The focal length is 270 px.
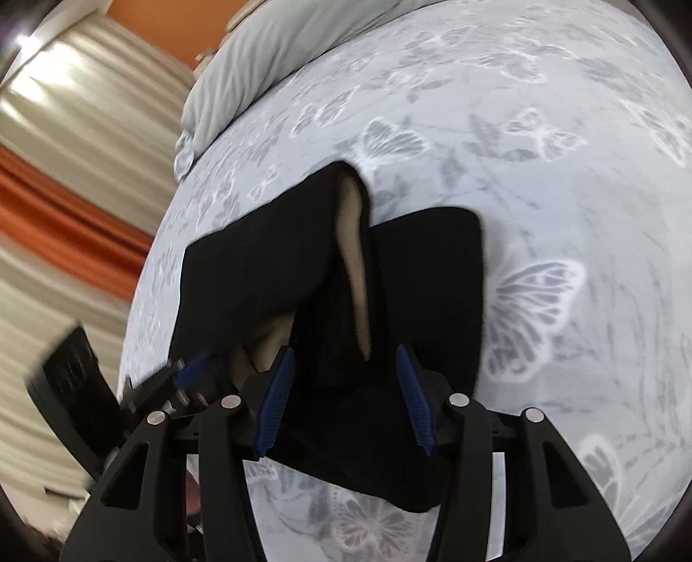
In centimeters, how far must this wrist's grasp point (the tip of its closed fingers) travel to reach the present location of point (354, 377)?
2.9

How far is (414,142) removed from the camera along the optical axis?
0.744 feet

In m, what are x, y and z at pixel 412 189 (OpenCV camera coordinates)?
(0.056, -0.075, 0.207)

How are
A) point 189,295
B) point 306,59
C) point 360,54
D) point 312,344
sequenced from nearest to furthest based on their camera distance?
point 312,344 → point 189,295 → point 360,54 → point 306,59

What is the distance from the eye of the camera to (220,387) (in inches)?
5.83

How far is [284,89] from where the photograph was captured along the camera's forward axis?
0.62 metres

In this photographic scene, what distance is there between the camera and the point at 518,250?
140 millimetres

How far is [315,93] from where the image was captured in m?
0.44

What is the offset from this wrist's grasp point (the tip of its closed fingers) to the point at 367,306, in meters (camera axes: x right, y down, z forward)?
(0.012, -0.022, 0.023)

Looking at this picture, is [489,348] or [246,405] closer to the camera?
[246,405]

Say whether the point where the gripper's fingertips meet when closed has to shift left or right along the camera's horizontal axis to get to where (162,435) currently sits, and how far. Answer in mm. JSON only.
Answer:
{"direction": "left", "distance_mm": 56}

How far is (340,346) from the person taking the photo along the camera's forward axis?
149mm

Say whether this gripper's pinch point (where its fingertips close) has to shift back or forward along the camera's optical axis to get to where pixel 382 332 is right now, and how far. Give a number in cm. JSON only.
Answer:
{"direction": "forward", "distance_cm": 2.2}

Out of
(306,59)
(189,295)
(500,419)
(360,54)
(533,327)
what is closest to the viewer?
(500,419)

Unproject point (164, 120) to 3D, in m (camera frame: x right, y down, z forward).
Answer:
(-1.318, -1.172, 1.346)

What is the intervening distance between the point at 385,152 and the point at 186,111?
40.43 inches

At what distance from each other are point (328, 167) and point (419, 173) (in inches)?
3.16

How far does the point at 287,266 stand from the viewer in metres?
0.18

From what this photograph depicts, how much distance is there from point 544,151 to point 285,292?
0.22 metres

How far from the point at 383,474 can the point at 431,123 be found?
293mm

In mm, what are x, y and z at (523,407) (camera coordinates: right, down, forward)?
(95, 67, 107)

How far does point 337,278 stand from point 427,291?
0.05 meters

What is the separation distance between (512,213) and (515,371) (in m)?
0.10

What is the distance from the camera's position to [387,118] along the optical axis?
0.877ft

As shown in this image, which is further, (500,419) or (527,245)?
(527,245)

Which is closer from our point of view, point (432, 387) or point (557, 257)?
point (432, 387)

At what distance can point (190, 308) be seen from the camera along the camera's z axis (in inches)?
10.37
